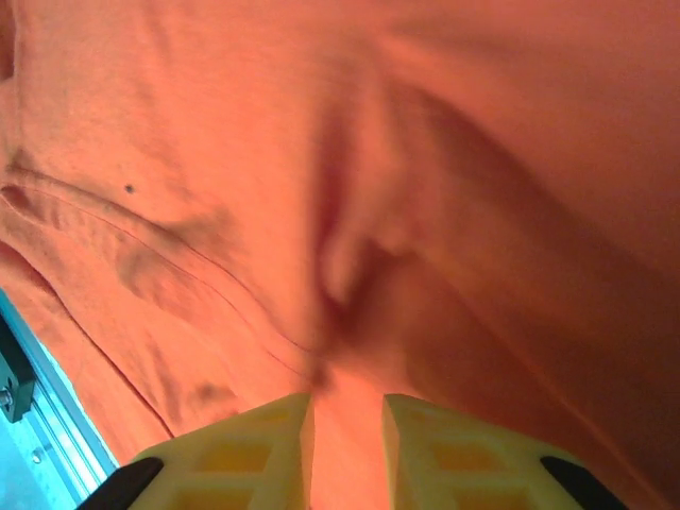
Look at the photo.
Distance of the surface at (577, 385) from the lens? 7.7cm.
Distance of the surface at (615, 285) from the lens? 7.0cm.
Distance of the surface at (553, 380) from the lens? 8.0cm.
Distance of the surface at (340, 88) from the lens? 9.2cm.
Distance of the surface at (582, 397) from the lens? 7.7cm.
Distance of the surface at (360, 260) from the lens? 9.6cm.
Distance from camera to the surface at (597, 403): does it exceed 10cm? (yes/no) No.
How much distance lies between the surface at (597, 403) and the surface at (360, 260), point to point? 5.4cm.
